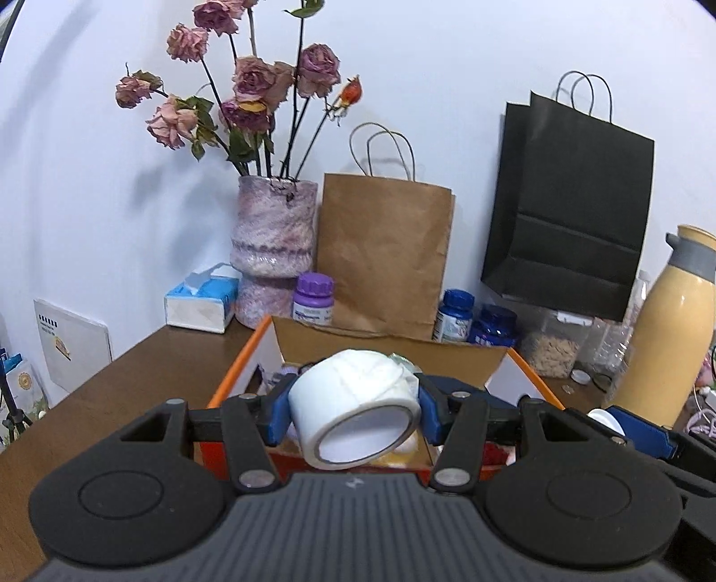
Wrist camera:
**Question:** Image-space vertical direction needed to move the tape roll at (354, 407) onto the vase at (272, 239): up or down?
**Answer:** up

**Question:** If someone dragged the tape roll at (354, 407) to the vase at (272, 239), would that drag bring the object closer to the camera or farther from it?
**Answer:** farther

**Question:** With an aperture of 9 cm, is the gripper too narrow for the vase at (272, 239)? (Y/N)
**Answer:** Y.

